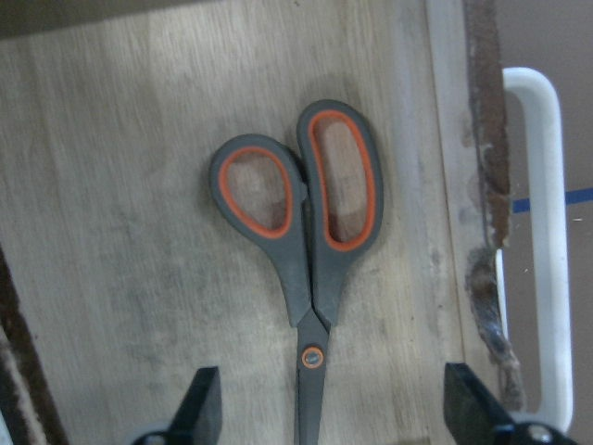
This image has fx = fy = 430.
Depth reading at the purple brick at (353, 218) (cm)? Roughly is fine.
I don't see a purple brick.
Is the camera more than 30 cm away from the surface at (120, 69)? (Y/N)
N.
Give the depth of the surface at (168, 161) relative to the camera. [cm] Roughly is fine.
21 cm.
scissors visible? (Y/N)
Y.
